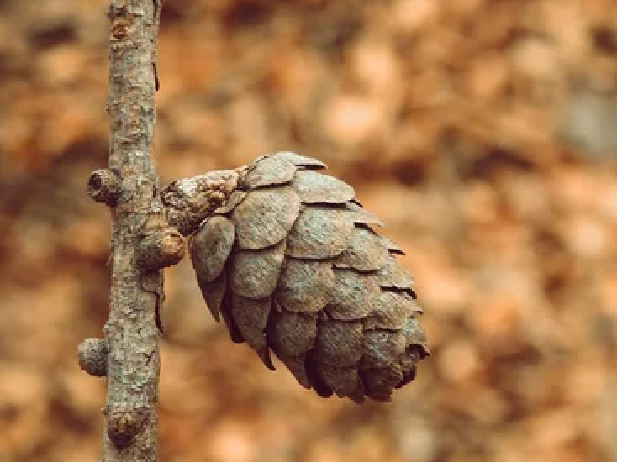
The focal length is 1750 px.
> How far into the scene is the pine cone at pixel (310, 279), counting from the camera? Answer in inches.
7.6 in.
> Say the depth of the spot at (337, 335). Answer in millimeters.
191 mm.
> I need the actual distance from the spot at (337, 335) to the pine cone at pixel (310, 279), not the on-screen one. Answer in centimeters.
0.7 cm.
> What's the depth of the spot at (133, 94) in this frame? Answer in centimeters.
18.2 cm.
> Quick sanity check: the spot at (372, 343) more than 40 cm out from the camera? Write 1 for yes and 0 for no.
0
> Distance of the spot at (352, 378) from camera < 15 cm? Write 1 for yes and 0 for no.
0
